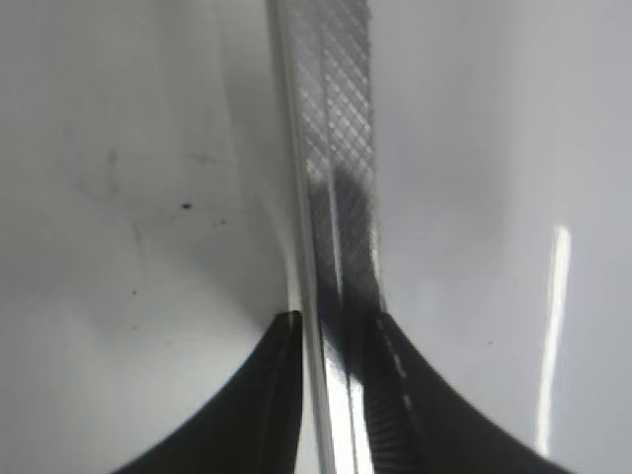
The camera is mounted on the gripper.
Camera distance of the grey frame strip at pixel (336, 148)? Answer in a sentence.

Seen from the camera, the grey frame strip at pixel (336, 148) lies at a depth of 10.1 centimeters.

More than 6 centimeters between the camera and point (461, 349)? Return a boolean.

true

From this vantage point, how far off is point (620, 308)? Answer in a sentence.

The camera's distance to point (620, 308) comes out to 13.2 centimeters.

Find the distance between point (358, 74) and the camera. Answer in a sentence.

The estimated depth of point (358, 74) from the camera is 9.7 centimeters.

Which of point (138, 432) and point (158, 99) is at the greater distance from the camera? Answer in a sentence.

Between point (158, 99) and point (138, 432), the one that lies farther from the camera is point (138, 432).

